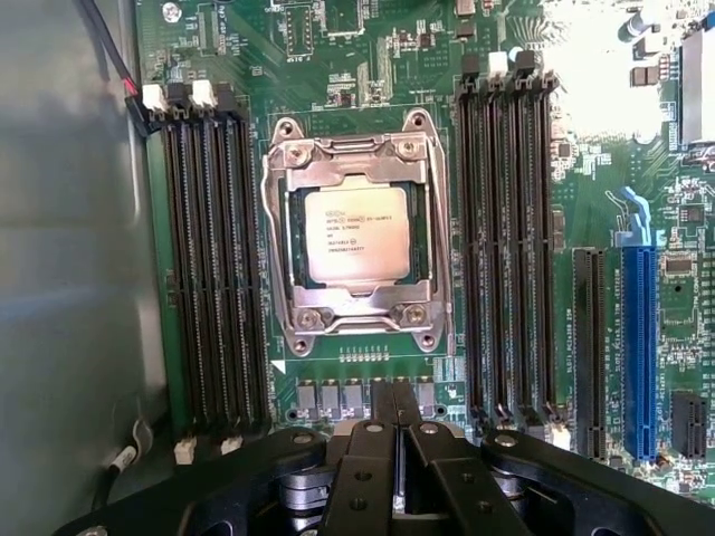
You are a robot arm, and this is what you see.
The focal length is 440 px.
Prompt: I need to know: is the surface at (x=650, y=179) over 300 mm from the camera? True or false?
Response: false

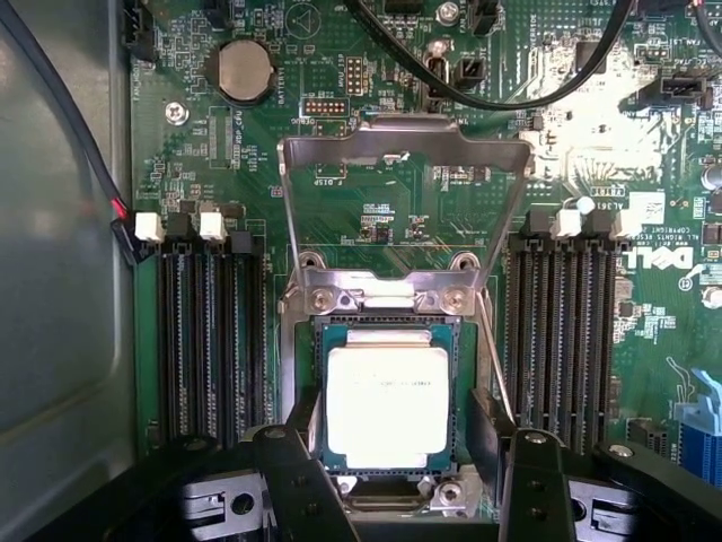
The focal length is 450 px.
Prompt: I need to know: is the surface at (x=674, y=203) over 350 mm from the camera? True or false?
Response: false

